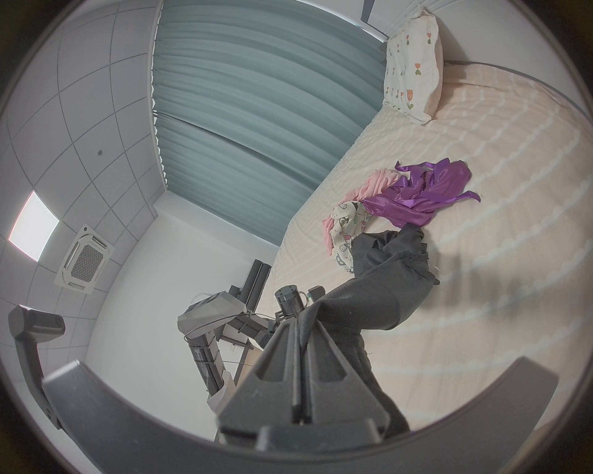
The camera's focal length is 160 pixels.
[request] between the spot at [301, 287] and the spot at [302, 193] which is further from camera
[reply] the spot at [302, 193]
[request] how far away is the spot at [360, 229] from the camera in this shot
[feet]
[reply] approximately 1.8 feet
[request] How do the spot at [349, 260] and the spot at [287, 184] compare, which is closer to the camera?
[reply] the spot at [349, 260]
[request] Answer this for the image: the spot at [186, 267] closer to the camera than the spot at [358, 123]? Write 1 for yes and 0 for no.
[reply] 0
[request] Taking depth into account, what's the distance between the spot at [360, 229] and the spot at [301, 287] (feet)?
[reply] approximately 1.4 feet
